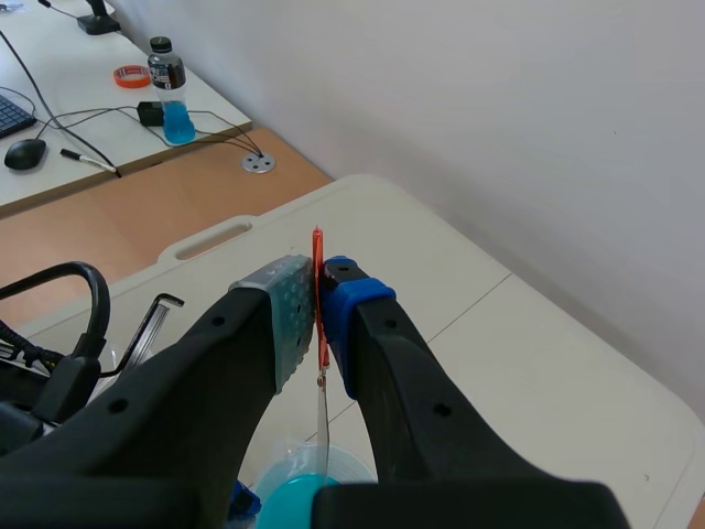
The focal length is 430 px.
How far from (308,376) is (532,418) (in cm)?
23.0

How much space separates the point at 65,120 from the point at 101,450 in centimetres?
120.6

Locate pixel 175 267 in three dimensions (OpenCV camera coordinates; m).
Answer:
(-0.214, 0.006, 0.503)

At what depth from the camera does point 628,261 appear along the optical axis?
574mm

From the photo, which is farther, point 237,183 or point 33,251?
point 237,183

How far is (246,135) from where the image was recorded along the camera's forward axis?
106.3 centimetres

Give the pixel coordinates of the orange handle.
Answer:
(317, 248)

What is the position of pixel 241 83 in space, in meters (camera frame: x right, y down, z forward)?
(-0.296, -0.453, 1.085)

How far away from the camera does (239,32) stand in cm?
98.8

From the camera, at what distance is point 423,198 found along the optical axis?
2.656 ft

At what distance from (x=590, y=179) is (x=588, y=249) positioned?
4.16 inches

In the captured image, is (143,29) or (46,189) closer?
(46,189)

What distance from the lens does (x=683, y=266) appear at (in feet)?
1.725

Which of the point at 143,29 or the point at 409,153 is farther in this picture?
the point at 143,29

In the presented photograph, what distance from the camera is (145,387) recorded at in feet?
0.220

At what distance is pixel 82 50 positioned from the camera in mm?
1226

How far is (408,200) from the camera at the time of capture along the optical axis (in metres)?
0.629

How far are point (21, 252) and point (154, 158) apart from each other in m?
0.331
